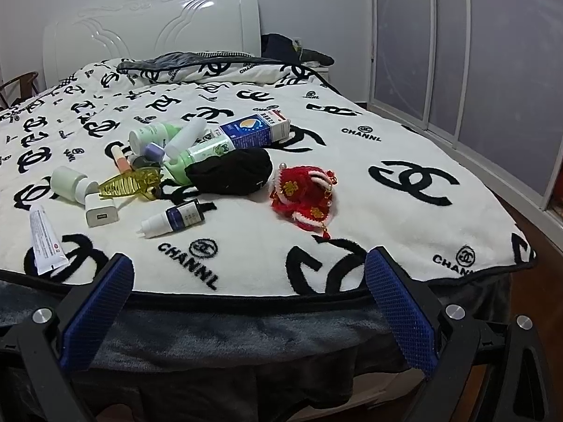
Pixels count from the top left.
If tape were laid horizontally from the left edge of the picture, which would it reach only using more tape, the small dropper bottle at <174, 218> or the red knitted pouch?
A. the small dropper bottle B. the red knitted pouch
B
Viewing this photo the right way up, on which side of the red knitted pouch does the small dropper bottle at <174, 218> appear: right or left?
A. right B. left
B
